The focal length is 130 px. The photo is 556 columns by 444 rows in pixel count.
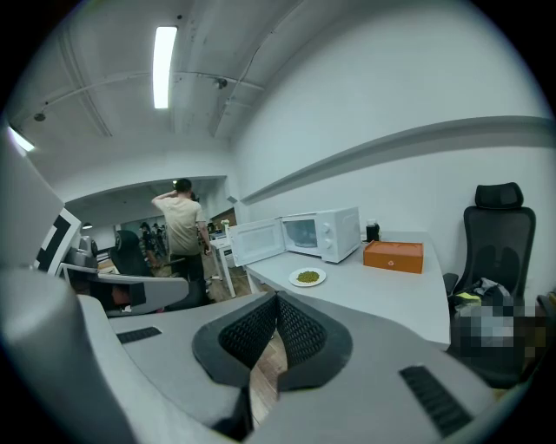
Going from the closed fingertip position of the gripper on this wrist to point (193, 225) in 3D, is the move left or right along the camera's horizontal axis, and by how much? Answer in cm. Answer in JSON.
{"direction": "left", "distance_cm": 91.2}

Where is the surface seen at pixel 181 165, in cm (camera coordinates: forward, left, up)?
(219.0, 199.0, 122.9)

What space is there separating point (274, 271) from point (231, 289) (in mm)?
1353

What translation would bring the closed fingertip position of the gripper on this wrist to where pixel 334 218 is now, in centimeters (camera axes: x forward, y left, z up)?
(44.2, -25.4, 8.4)

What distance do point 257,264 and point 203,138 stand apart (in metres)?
3.190

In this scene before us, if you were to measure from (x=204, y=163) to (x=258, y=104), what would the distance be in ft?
5.378

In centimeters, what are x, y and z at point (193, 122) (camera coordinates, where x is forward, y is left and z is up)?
(207.2, 180.5, 217.7)

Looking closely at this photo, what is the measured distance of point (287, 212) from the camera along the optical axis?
1.925m

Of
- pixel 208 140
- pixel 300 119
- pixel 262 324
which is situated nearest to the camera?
pixel 262 324

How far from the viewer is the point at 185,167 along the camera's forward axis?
7.392 ft

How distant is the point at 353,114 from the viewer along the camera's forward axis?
31.55 inches

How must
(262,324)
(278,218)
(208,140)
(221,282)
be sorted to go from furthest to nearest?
(208,140) > (221,282) > (278,218) > (262,324)

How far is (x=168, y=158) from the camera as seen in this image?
200.6 centimetres

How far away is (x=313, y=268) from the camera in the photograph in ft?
1.906

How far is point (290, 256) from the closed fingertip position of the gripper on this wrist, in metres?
0.750

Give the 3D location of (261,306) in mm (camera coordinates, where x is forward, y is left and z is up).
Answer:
(89, 13, -61)

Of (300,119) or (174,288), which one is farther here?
(300,119)

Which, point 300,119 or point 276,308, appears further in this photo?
point 300,119

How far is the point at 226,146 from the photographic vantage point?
9.137ft

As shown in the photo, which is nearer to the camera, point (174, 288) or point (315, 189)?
point (174, 288)

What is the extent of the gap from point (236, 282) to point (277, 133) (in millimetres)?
2403

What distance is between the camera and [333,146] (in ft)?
3.377

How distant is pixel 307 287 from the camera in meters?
0.457

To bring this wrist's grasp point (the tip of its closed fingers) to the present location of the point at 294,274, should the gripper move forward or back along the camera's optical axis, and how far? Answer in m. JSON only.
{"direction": "forward", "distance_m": 0.449}

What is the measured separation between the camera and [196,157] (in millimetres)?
2381

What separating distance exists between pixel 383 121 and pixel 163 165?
3.327 metres

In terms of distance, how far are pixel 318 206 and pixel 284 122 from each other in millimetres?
1146
